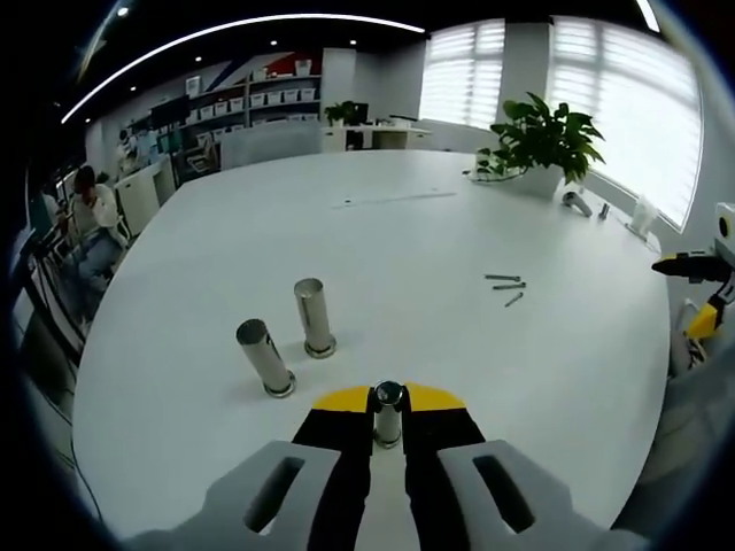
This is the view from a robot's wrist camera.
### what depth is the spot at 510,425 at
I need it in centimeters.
The spot at 510,425 appears at a camera distance of 14.1 cm.

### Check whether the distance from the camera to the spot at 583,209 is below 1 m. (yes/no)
Yes.

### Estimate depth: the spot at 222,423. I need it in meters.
The distance between the lens and the spot at 222,423 is 0.126 m.

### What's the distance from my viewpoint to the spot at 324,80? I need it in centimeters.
The spot at 324,80 sits 358.6 cm from the camera.

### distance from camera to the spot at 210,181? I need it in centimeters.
The spot at 210,181 appears at a camera distance of 61.0 cm.

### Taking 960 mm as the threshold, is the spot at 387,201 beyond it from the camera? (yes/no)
No.

